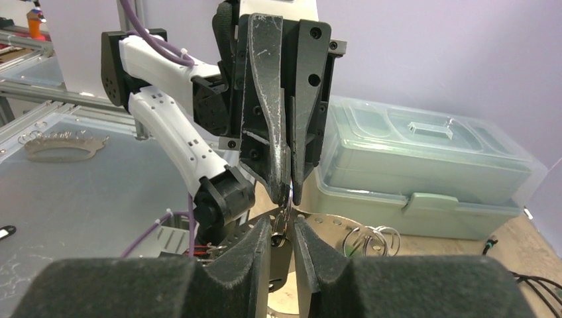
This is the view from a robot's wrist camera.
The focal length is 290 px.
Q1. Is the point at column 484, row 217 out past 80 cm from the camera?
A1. no

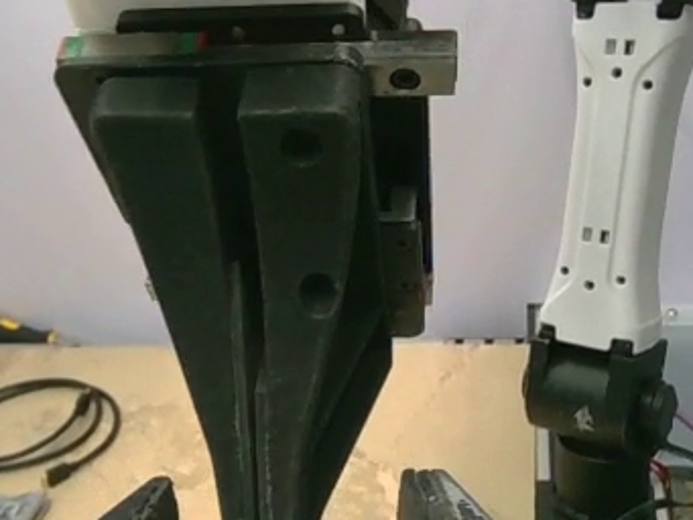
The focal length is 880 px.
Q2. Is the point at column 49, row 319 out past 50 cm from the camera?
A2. yes

